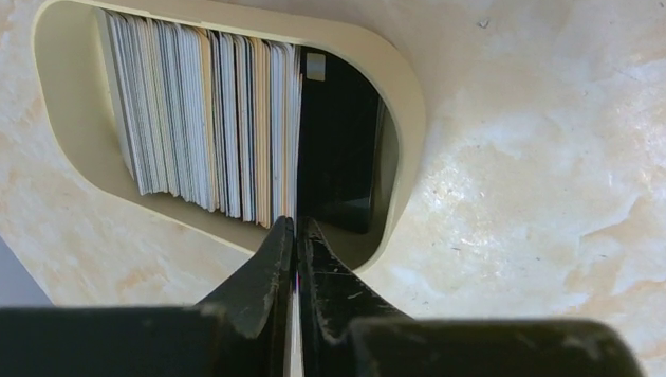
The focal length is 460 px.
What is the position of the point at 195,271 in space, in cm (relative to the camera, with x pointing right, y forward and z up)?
(-9.4, 30.5, -5.6)

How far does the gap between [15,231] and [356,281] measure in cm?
42.3

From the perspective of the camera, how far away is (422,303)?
236 mm

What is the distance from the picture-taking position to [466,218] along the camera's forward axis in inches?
8.00

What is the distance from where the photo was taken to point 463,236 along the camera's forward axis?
0.682 ft

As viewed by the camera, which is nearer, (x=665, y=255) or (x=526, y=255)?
(x=665, y=255)

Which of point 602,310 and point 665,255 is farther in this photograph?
point 602,310

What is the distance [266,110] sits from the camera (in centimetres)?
17.4

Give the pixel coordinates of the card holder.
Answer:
[68,107]

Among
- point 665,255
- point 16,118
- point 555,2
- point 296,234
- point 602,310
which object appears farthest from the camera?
point 16,118

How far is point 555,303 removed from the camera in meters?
0.205

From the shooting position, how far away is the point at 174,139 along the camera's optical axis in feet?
0.662

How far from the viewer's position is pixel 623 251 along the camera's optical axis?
183 mm

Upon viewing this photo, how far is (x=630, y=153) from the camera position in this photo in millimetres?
165

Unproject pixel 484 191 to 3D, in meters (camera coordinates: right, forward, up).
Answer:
(0.062, 0.193, -0.001)

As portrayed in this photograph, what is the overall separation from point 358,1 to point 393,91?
0.051 metres

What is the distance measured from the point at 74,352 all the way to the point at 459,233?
0.192 meters

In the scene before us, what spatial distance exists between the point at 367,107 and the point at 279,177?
0.045 metres
